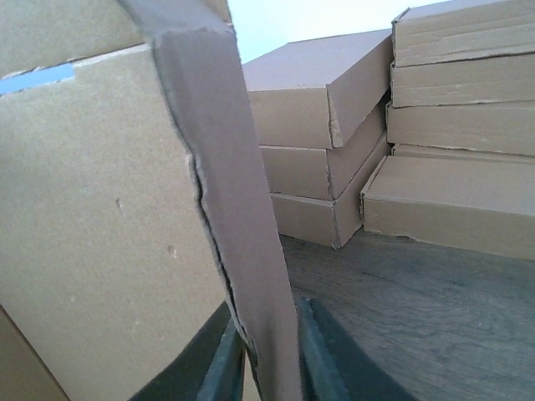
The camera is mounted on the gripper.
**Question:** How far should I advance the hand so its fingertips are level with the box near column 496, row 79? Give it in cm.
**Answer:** 30.7 cm

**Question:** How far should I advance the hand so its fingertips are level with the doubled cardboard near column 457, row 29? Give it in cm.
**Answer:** 32.5 cm

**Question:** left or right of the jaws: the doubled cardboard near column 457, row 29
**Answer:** right

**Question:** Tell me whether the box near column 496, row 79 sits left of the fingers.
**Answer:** no

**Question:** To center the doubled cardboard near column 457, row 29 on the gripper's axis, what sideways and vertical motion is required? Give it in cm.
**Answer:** right 20.1 cm, up 9.1 cm

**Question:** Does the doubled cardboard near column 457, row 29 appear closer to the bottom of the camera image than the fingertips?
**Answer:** no

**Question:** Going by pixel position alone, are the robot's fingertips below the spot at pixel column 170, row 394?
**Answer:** no

